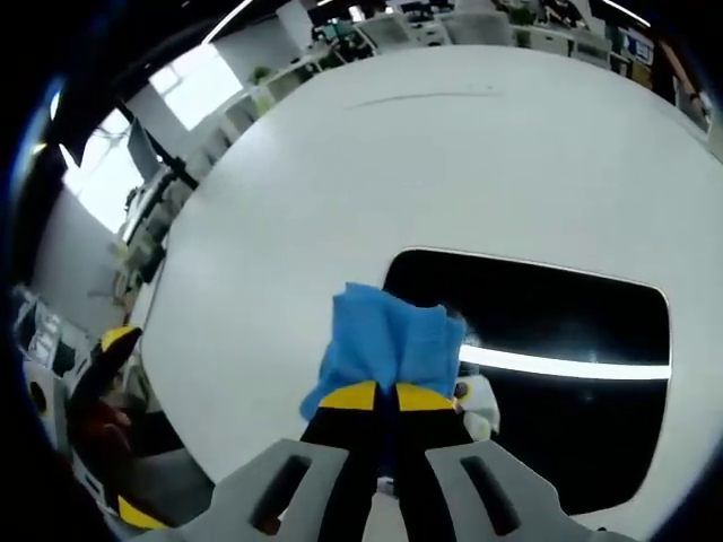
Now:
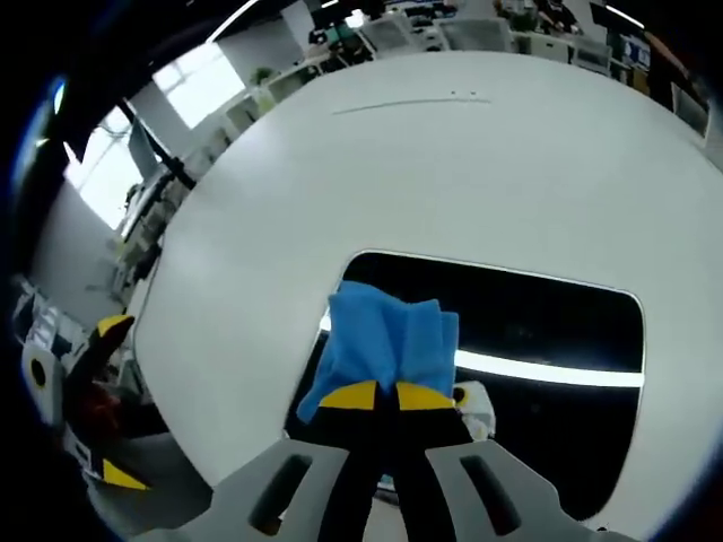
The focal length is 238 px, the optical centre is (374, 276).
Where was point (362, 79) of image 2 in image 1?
[363, 75]
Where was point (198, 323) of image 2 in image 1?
[207, 328]
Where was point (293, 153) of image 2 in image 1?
[298, 150]
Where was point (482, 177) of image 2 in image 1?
[499, 171]
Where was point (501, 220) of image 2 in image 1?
[520, 215]
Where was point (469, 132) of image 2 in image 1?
[480, 126]
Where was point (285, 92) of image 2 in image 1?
[284, 90]
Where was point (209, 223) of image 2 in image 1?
[213, 224]
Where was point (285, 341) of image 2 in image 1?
[303, 345]
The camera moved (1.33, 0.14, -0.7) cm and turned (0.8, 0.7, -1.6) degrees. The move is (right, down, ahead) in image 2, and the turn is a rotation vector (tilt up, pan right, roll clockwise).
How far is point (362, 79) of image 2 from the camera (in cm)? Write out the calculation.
In image 1: (363, 75)
Lens distortion: too large to triangulate
Depth by eye ≈ 49.7 cm
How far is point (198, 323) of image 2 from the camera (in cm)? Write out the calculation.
In image 1: (207, 328)
Lens distortion: too large to triangulate
Depth by eye ≈ 21.9 cm
